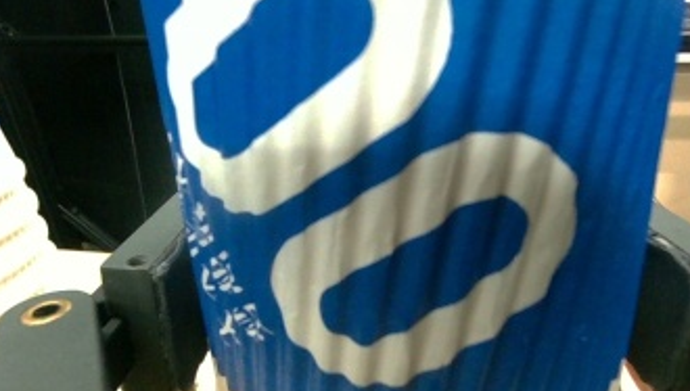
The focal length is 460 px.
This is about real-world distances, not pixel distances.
straight-line distance the point at (19, 36) to the point at (132, 356):
5.0 feet
depth reading for the point at (19, 36):
4.1 feet
sensor-to-point at (120, 145) distance:
4.5 feet
depth to the point at (95, 70):
4.2 feet
distance the point at (120, 145) to the point at (105, 222):
1.0 feet
the point at (139, 295) depth value:
0.2 feet
